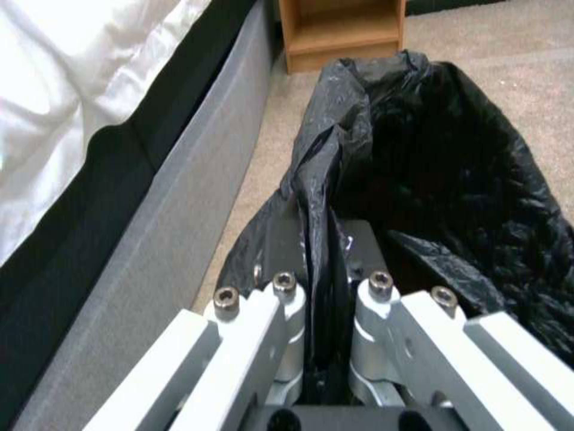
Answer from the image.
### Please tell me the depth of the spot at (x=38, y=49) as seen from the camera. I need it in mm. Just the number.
262

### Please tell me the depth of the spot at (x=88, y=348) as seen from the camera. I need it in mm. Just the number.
357

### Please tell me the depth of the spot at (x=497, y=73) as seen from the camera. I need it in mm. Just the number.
856

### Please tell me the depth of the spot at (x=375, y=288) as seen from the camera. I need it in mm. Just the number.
85

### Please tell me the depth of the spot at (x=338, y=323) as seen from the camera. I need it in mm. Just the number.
98

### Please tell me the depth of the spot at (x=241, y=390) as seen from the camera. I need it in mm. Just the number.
62

